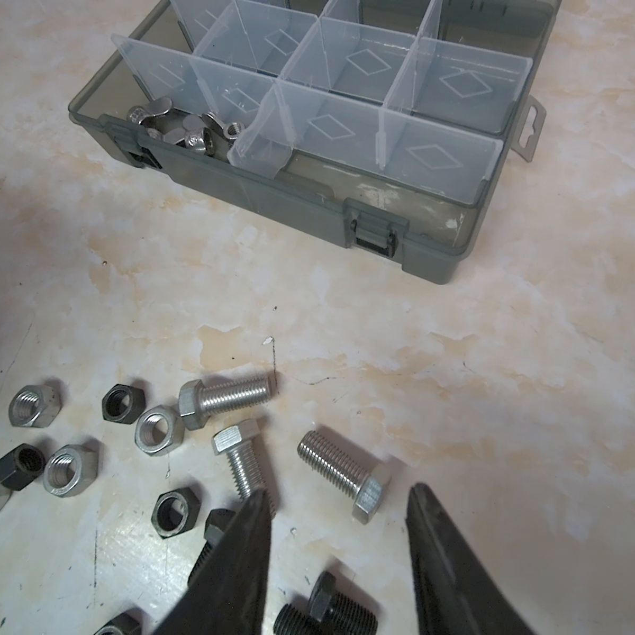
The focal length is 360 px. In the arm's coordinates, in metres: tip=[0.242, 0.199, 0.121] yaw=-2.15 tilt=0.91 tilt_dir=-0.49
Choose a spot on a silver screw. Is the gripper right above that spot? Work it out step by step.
Silver screw: pixel (334, 461)
Spot straight below the gripper: (357, 492)
Gap right in the image ≈ -0.013 m
Gap up in the image ≈ 0.014 m
Image right, in the arm's axes = (cos(yaw), sin(yaw)) = (cos(-2.15), sin(-2.15)) = (-0.547, -0.837)
Image up, in the arm's axes = (-sin(yaw), cos(yaw)) = (0.837, -0.547)
Move = gap right × image right + gap up × image up = -0.013 × (-0.547, -0.837) + 0.014 × (0.837, -0.547) = (0.019, 0.003) m
Target = tip + move = (0.242, 0.199) + (0.019, 0.003) = (0.261, 0.202) m
Length of the move = √(0.019² + 0.003²) = 0.019 m
Lined up (within 0.02 m)? 0.019 < 0.02, so yes
